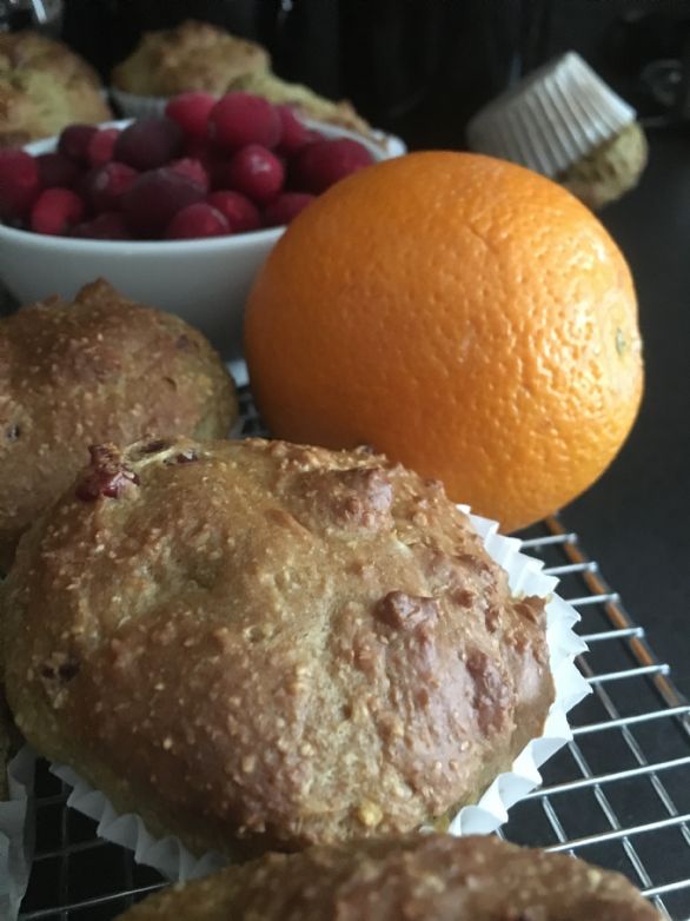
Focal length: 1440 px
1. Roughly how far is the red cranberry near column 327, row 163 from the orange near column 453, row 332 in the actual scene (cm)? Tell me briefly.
Best guess: 8.2 centimetres.
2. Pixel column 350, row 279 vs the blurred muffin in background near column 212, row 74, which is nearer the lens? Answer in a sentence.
Pretty sure it's pixel column 350, row 279.
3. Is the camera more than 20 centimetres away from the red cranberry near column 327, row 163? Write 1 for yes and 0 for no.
1
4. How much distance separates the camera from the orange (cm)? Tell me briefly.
24.7 centimetres from the camera.
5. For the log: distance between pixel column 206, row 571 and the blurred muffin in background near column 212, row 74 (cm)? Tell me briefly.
Around 21.4 centimetres.
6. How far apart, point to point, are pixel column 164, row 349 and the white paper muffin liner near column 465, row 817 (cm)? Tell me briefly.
Around 10.2 centimetres.
